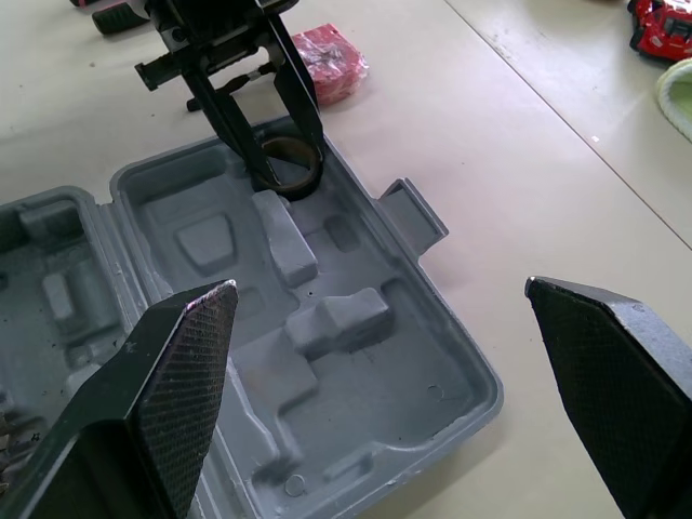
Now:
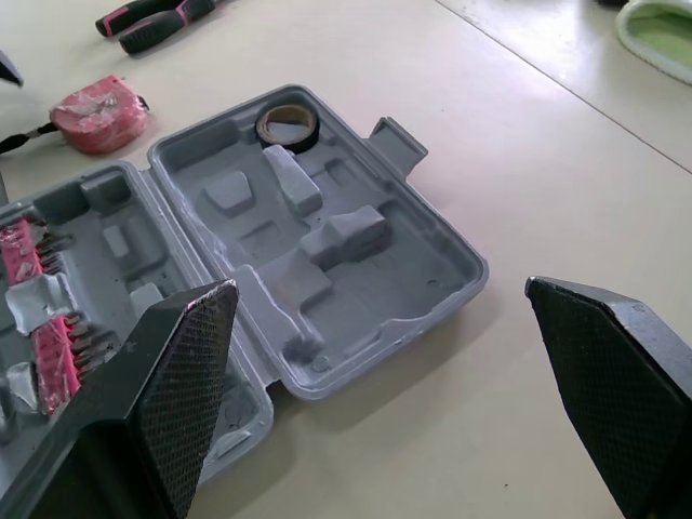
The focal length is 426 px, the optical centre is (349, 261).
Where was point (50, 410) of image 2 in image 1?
out of view
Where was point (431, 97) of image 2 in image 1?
[452, 146]
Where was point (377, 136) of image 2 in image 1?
[390, 199]
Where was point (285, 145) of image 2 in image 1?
[280, 190]
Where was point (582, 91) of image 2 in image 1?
[614, 160]
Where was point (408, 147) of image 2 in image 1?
[425, 222]
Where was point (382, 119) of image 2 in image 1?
[398, 181]
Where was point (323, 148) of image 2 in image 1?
[324, 199]
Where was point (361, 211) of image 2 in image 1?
[362, 294]
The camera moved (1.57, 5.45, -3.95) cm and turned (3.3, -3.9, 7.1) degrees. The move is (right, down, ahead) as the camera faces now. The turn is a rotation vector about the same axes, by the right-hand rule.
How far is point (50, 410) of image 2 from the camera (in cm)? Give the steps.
In image 1: out of view, so can't triangulate
Depth by eye ≈ 18.6 cm
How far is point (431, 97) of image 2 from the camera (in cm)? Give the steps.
In image 1: (452, 146)
Lens distortion: small
Corrected for the turn = (452, 146) rotated by (-3.3, 3.9, -7.1) degrees = (468, 157)
Shift in y = 157 - 97 = 60 px
Pixels from centre = 157 - 261 = -104 px
Depth = (focal length × move down - pixels from centre × move ahead) / shift = (426 × 5.45 - (-104) × (-3.95)) / 60 = (2321.7 - 410.8) / 60 = 1910.9 / 60 = 31.8 cm
